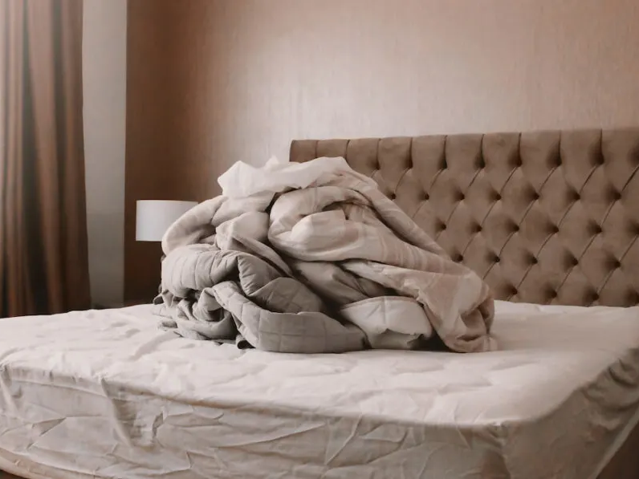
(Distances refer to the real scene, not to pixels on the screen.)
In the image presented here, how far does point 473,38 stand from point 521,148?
1.71 feet

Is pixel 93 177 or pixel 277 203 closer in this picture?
pixel 277 203

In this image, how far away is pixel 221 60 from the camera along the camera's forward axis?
3578 millimetres

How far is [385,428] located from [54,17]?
9.44 ft

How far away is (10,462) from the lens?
136cm

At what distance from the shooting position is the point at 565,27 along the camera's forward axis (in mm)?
2730

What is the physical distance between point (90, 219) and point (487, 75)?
197cm

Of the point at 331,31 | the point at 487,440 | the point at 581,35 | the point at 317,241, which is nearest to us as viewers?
the point at 487,440

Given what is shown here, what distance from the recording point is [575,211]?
2.61m

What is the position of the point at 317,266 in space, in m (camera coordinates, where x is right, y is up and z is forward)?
(0.00, -0.06, 1.63)

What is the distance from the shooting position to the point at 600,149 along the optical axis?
2.58 m

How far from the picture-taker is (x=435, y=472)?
986mm

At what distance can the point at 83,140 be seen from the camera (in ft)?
11.2

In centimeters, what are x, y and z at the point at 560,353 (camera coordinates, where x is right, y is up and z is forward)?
(49, -23, 150)

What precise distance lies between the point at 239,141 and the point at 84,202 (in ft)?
2.60

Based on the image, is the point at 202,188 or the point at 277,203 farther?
the point at 202,188

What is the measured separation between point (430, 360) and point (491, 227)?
4.66ft

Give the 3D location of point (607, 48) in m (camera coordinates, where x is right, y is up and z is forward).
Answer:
(1.03, 0.69, 2.65)

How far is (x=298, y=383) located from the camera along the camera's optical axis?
1.21 m

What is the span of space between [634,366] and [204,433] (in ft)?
3.46

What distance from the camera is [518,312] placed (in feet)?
7.53

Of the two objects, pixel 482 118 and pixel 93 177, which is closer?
pixel 482 118

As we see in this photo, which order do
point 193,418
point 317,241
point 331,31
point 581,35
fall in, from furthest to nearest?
point 331,31 → point 581,35 → point 317,241 → point 193,418
